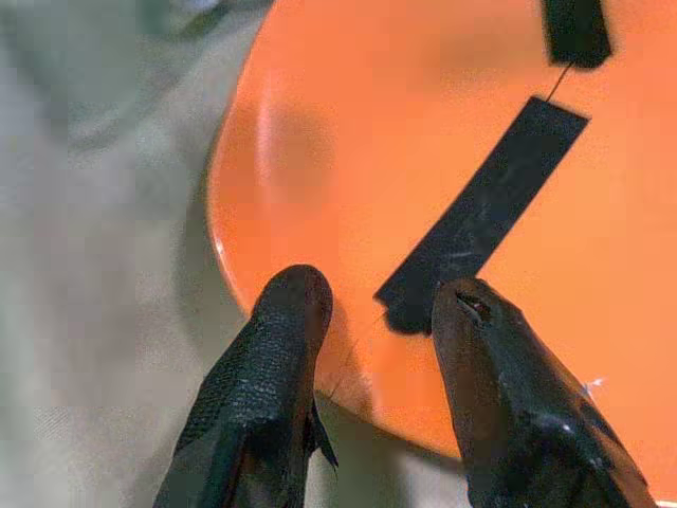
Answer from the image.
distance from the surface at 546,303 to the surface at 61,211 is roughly 0.154 m
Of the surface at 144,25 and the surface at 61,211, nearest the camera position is the surface at 61,211.
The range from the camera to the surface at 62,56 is 0.172 m.
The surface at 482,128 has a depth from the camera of 0.130 m.
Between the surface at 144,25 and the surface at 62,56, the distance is 0.036 m.
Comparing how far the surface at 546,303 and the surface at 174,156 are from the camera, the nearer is the surface at 546,303.
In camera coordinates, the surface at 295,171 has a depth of 0.134 m.
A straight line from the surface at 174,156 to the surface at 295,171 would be 0.045 m long.
